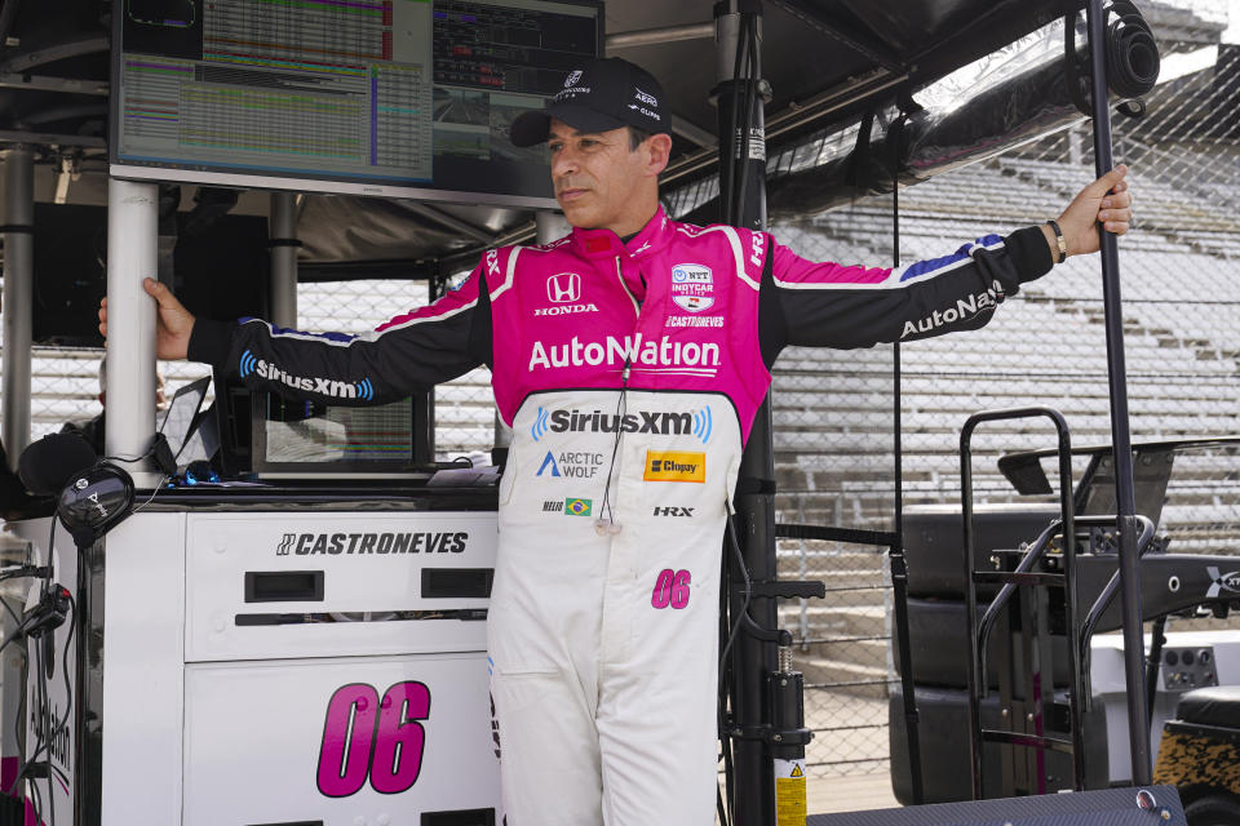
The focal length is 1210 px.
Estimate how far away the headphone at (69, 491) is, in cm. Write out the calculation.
Edges: (41, 438), (117, 525)
True span parallel to the image plane ≈ 21.5 cm
Span in the image = sqrt((117 - 41)^2 + (525 - 438)^2) = 116 px
Distance = focal length * true span / span in the image = 1210 * 21.5 / 116 = 224.3 cm
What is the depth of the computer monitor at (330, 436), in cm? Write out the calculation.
Edges: (252, 436), (429, 436)
True span parallel to the image plane ≈ 41.6 cm
Span in the image = 429 - 252 = 177 px
Distance = focal length * true span / span in the image = 1210 * 41.6 / 177 = 284.4 cm
